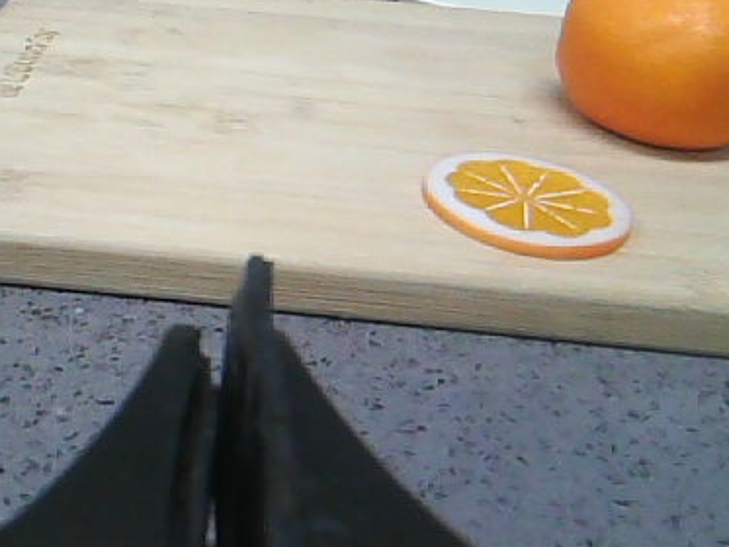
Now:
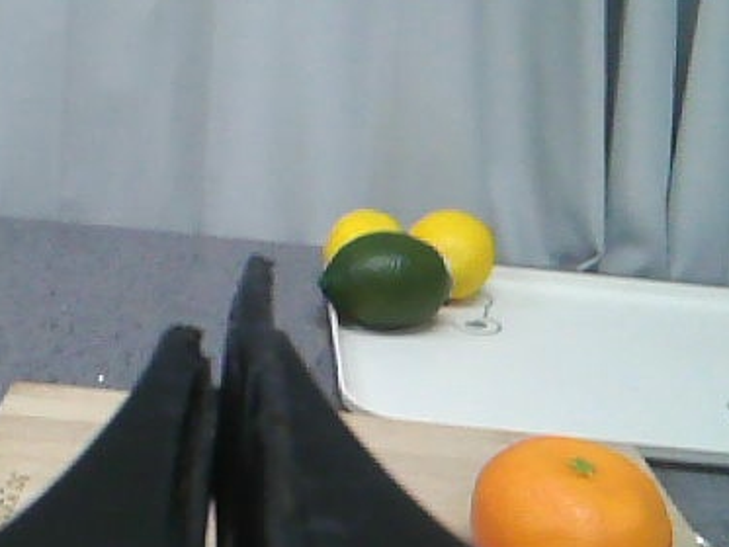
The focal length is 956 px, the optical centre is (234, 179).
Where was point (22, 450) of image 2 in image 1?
[50, 14]
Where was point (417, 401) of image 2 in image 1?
[481, 8]
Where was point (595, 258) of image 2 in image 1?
out of view
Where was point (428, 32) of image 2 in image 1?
out of view
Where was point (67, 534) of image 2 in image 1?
on the gripper
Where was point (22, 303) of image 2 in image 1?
out of view
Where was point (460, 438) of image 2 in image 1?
[534, 21]
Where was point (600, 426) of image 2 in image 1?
hidden
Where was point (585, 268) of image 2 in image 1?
out of view
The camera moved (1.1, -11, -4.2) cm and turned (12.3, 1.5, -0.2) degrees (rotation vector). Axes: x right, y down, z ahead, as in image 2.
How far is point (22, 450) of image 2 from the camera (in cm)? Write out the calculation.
Same point in image 1: (50, 14)
Lens distortion: small
With the camera's turn undone = (50, 14) rotated by (-12.3, -1.5, 0.2) degrees = (27, 220)
Shift in y = 220 - 450 = -230 px
Pixels from centre = 220 - 179 = 41 px
Depth = (focal length · move down - pixels from centre · move ahead) / shift = (956 · (-11) - 41 · (-4.2)) / (-230) = (-10516 - (-172.2)) / (-230) = -10343.8 / (-230) = 45.0 cm
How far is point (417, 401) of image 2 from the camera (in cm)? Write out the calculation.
Same point in image 1: (481, 8)
Lens distortion: small
With the camera's turn undone = (481, 8) rotated by (-12.3, -1.5, 0.2) degrees = (451, 216)
Shift in y = 216 - 401 = -185 px
Pixels from centre = 216 - 179 = 37 px
Depth = (focal length · move down - pixels from centre · move ahead) / shift = (956 · (-11) - 37 · (-4.2)) / (-185) = (-10516 - (-155.4)) / (-185) = -10360.6 / (-185) = 56.0 cm
